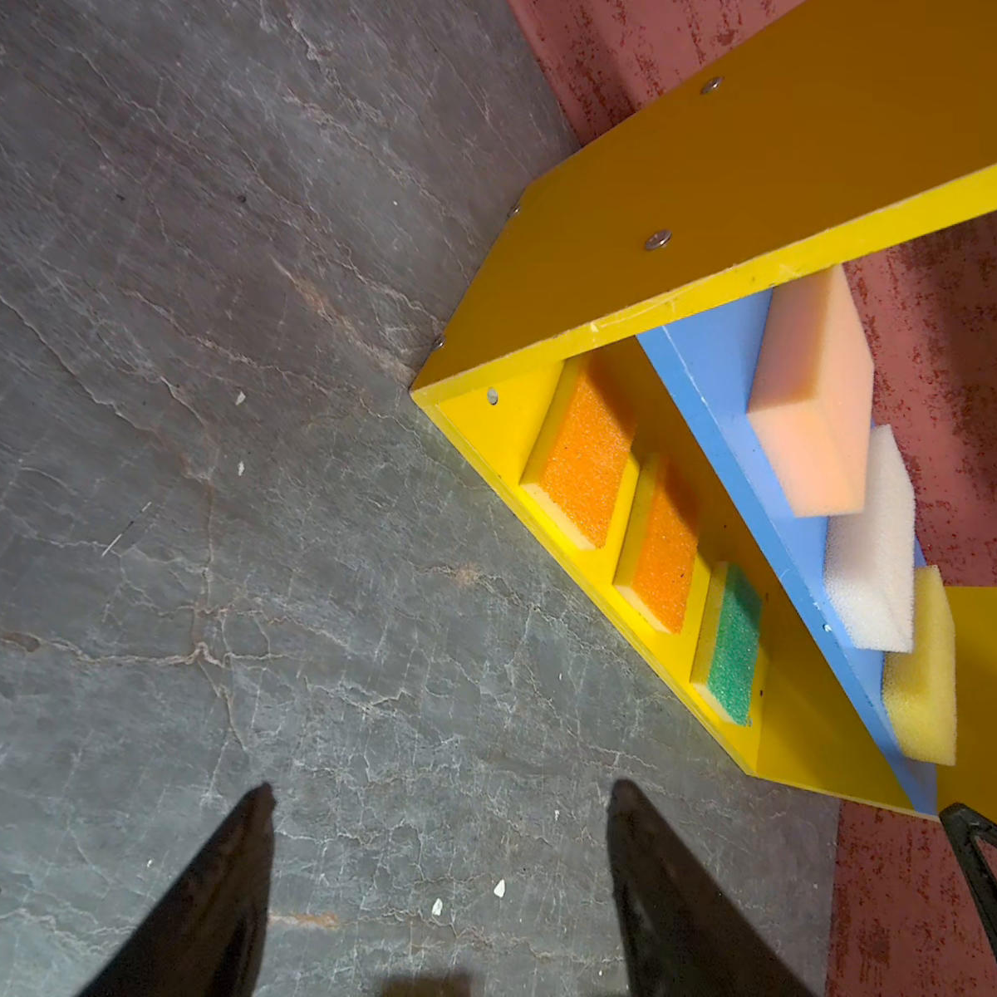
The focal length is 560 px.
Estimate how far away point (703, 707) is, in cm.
48.4
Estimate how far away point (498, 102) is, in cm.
39.5
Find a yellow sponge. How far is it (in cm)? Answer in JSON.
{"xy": [920, 673], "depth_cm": 37.2}
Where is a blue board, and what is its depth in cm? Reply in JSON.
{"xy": [704, 347], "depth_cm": 23.5}
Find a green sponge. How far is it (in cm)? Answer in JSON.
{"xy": [732, 617], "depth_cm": 49.7}
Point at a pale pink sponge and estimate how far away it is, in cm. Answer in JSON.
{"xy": [809, 410], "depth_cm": 24.1}
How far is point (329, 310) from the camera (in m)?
0.285
